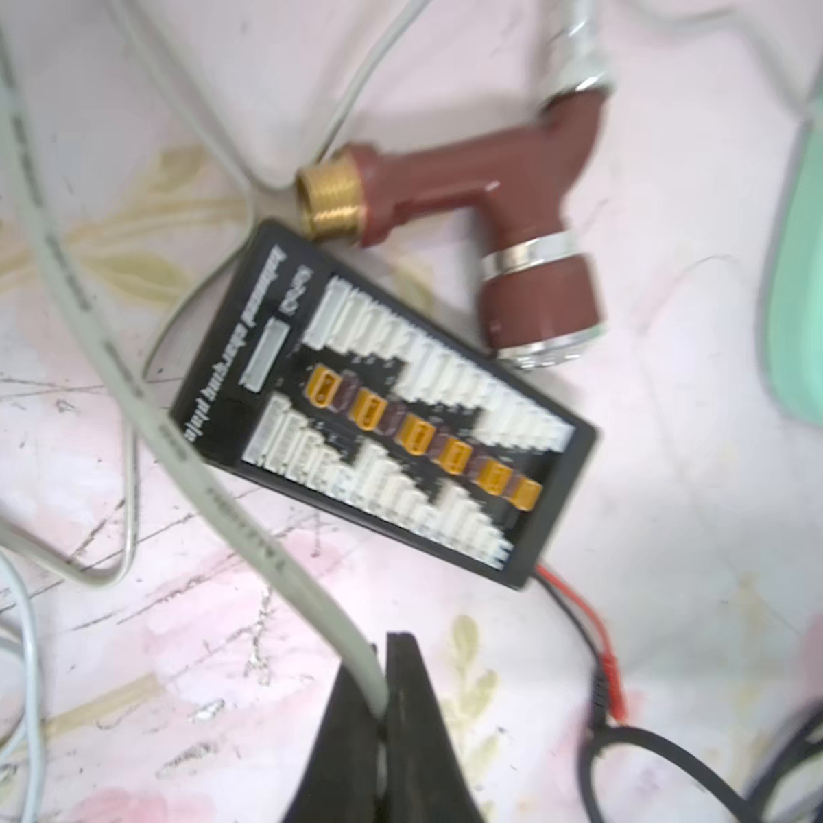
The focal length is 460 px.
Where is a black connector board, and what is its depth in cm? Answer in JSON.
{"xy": [335, 398], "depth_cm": 14.4}
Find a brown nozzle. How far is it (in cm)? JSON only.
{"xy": [509, 173], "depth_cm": 14.2}
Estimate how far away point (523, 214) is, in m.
0.144
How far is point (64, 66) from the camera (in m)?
0.121
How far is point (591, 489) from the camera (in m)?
0.208
